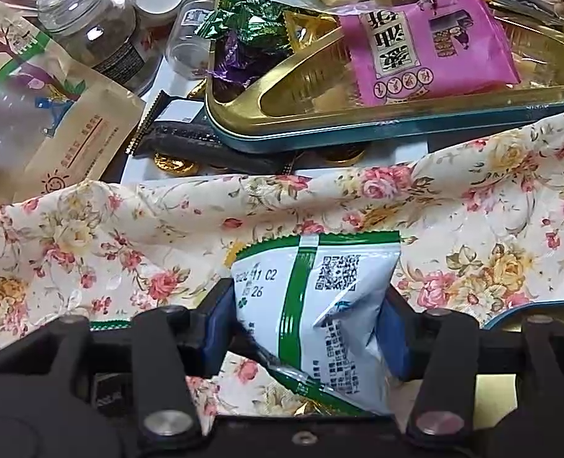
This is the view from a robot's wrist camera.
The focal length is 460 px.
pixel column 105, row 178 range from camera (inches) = 13
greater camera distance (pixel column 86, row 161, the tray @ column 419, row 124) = pixel column 86, row 161
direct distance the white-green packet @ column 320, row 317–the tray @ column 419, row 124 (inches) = 7
